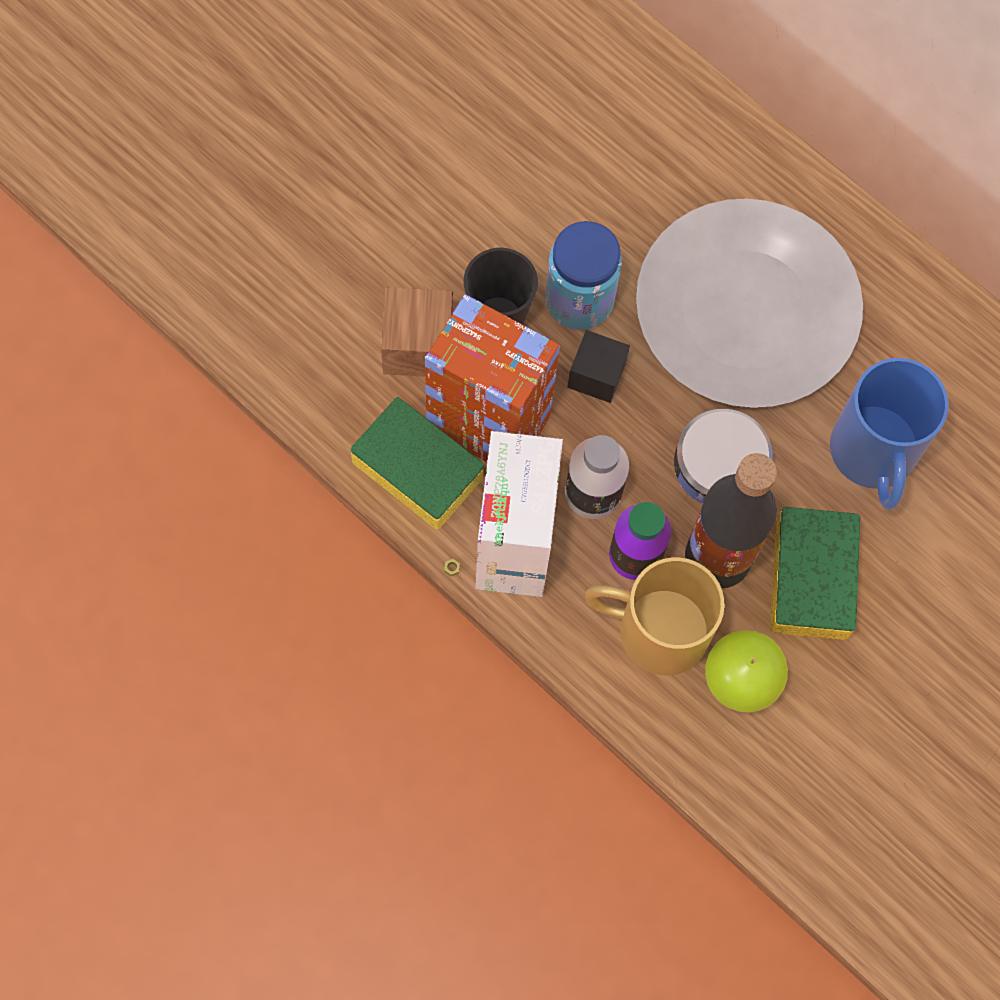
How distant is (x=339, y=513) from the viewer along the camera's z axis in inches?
104.87

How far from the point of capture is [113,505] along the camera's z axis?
104.69 inches

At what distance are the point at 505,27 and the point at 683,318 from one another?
0.348m

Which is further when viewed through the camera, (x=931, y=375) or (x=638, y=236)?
(x=638, y=236)

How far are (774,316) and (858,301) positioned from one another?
3.04 inches

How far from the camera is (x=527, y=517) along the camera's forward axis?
159.7 cm

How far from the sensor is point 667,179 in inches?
73.33

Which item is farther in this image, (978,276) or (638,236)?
(978,276)

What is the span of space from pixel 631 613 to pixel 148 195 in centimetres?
61.8

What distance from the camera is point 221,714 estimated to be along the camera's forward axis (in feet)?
8.443

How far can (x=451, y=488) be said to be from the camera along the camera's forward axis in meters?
1.722

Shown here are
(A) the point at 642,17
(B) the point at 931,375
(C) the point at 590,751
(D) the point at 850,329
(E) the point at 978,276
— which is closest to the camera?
(B) the point at 931,375

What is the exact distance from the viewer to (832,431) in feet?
5.842

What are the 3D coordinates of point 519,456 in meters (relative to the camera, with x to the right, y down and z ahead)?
(0.016, -0.036, 1.613)

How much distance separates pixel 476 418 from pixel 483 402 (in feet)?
0.151

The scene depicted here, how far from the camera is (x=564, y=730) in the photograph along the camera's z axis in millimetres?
2578

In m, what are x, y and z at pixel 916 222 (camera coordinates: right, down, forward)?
(0.438, -0.292, 2.071)

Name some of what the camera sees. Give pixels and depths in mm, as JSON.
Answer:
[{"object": "cube", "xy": [412, 327], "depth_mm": 1744}, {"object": "bottle", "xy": [639, 539], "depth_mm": 1657}]
